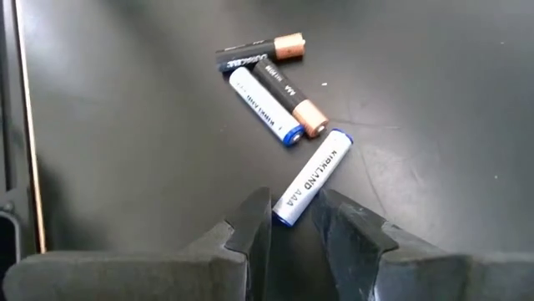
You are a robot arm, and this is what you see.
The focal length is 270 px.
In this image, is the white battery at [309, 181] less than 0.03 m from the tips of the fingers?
Yes.

